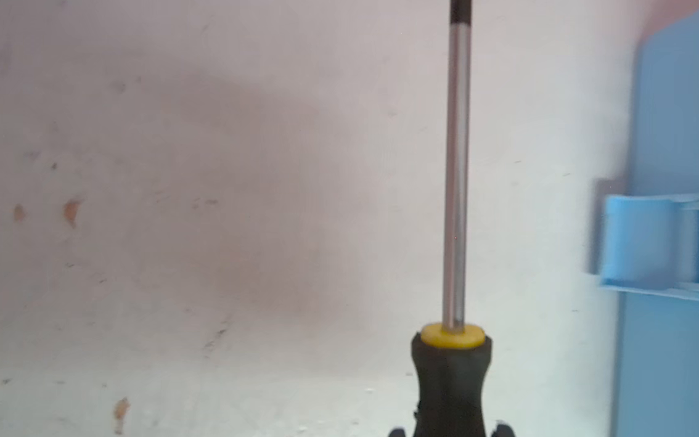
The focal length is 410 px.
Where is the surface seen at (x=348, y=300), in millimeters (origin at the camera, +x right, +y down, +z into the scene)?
(1, 32, 175)

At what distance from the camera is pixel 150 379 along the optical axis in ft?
0.522

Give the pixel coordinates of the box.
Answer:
[690,370]

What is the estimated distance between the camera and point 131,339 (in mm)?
158

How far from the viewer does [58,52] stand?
0.517 feet

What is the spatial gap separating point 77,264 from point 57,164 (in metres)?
0.030

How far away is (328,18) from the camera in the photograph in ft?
0.584

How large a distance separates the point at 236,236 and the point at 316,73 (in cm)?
6.9

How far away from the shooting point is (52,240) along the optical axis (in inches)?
6.10

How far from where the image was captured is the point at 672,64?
0.642 feet

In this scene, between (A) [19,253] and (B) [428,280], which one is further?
(B) [428,280]

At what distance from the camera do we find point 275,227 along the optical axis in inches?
6.69

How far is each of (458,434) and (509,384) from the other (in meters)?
0.129

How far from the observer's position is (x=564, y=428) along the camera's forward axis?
0.200m

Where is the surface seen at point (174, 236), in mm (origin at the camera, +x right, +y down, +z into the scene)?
(-59, 6, 162)

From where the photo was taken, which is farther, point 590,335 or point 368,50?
point 590,335

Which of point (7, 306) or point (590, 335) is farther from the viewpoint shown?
point (590, 335)

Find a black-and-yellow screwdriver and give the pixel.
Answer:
[457,146]

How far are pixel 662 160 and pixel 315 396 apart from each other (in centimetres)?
20.7
